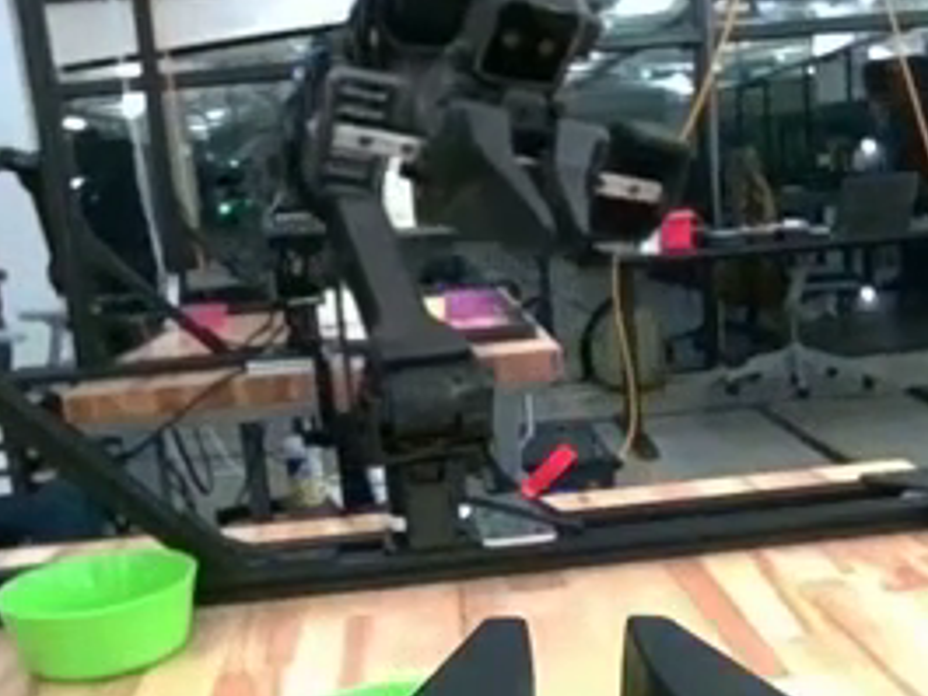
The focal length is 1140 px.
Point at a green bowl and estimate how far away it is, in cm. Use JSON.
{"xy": [131, 610], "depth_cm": 64.9}
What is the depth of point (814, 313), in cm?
438.4
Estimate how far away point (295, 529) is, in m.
0.881
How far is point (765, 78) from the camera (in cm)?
437.9
